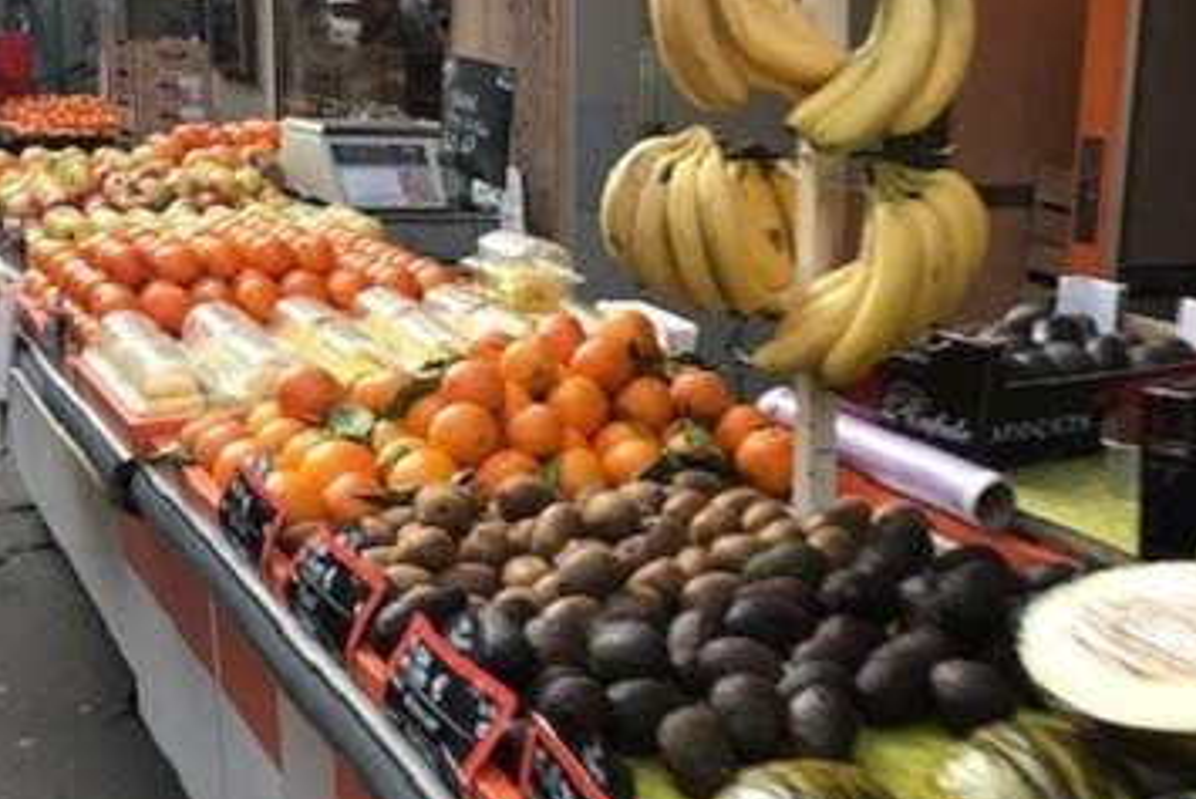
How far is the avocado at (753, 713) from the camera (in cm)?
148.0
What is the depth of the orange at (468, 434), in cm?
230.7
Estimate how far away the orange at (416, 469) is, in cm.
221.7
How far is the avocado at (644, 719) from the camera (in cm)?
153.5
